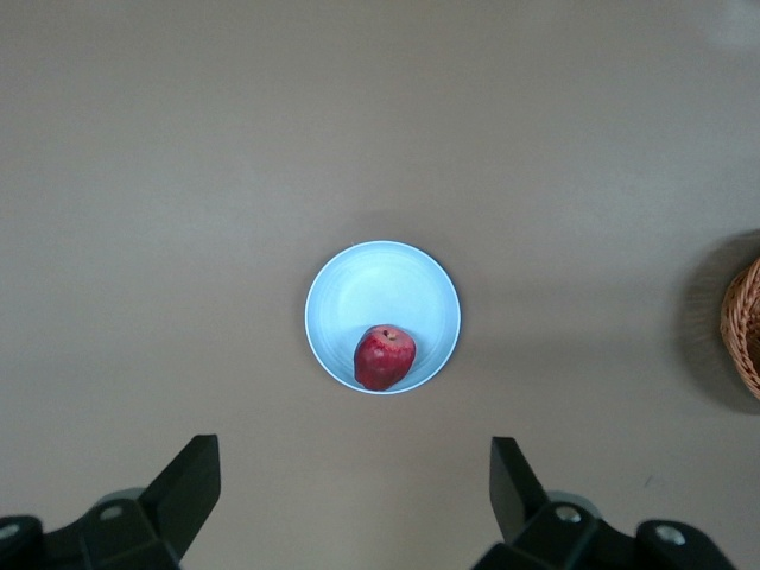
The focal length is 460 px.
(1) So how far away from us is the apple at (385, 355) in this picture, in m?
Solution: ~0.559 m.
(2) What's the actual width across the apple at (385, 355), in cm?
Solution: ~6.9 cm.
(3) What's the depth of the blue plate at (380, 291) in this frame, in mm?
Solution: ~606 mm.
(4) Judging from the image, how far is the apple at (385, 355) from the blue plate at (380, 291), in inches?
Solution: ~3.6 in.
